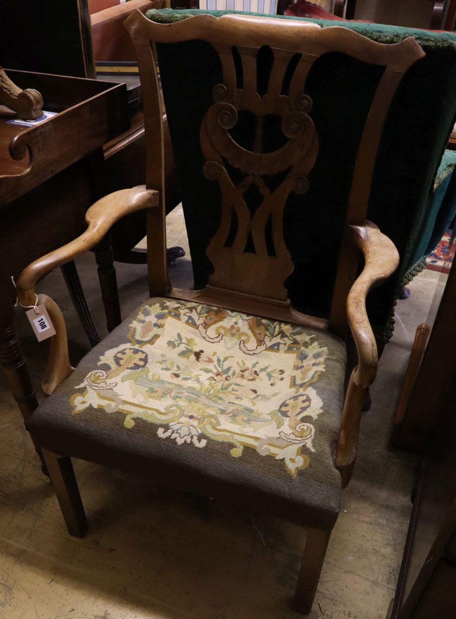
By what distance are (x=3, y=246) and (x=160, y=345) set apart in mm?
377

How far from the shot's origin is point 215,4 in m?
3.39

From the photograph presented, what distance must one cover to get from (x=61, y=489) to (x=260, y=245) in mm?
679

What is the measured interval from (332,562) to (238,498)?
1.51 ft

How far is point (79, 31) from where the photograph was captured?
1.35 meters

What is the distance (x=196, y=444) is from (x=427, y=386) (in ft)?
2.19

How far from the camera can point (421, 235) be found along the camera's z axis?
57.1 inches

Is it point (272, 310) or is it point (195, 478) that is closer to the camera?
point (195, 478)

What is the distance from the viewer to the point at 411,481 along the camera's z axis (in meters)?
1.33

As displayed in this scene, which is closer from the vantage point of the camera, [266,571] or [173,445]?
[173,445]

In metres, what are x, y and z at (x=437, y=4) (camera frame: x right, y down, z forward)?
(1.35, -1.96, 3.26)

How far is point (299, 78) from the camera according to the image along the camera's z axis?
943 millimetres

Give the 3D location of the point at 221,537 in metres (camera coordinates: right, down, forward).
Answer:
(-0.02, 0.54, 1.20)

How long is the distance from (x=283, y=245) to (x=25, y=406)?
69 centimetres

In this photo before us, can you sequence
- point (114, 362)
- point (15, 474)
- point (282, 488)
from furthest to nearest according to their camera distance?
point (15, 474) → point (114, 362) → point (282, 488)

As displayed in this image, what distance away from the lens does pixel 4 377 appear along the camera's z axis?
5.36 ft

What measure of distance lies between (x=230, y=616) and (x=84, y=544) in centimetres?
37

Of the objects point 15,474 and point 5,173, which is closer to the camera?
point 5,173

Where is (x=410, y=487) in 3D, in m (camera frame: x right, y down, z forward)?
(0.47, 0.46, 1.31)

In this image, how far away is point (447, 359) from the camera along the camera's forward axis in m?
1.18

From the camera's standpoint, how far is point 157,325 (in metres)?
1.12

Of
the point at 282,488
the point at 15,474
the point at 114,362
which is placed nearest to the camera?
the point at 282,488

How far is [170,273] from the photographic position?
216cm
